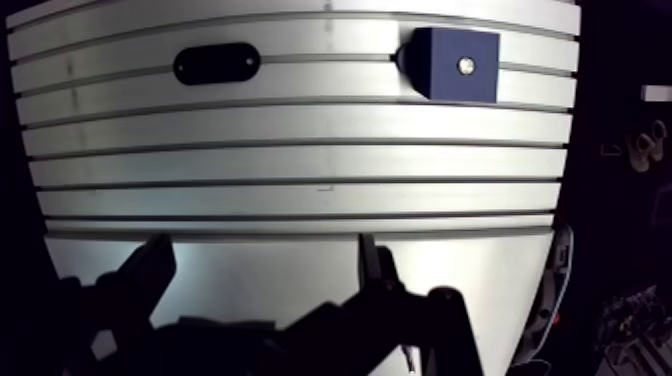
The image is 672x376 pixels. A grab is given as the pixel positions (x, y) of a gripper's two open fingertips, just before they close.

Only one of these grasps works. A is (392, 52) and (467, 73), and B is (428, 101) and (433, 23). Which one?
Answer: B

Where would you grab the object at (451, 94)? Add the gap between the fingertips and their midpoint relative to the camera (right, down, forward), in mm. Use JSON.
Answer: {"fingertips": [[445, 103], [447, 21]], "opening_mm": 90, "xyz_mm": [121, -143, 375]}

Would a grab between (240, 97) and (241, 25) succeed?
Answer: Yes

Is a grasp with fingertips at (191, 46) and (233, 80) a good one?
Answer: No

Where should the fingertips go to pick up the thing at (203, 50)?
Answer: [[216, 35], [219, 89]]

